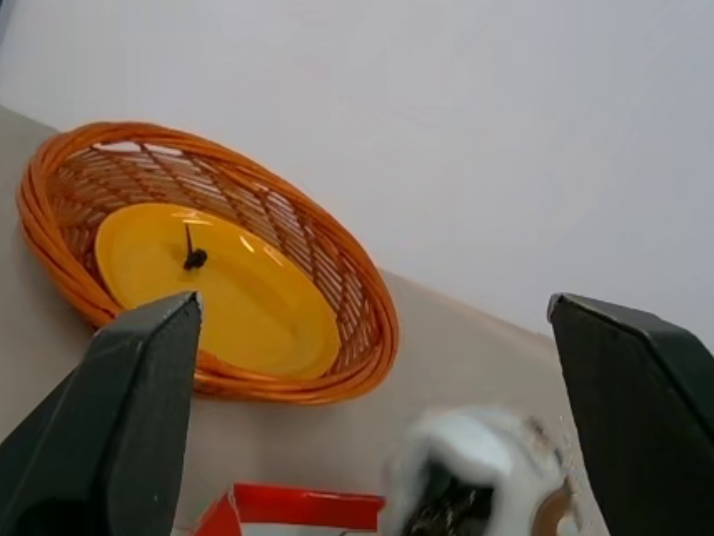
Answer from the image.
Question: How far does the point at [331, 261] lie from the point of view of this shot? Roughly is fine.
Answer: 54 centimeters.

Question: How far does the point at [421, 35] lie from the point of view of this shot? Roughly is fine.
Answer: 78 centimeters.

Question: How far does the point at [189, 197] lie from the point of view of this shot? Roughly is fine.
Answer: 51 centimeters.

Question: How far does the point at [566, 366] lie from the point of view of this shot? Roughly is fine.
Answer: 10 centimeters.

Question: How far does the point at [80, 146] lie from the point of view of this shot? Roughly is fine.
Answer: 44 centimeters.

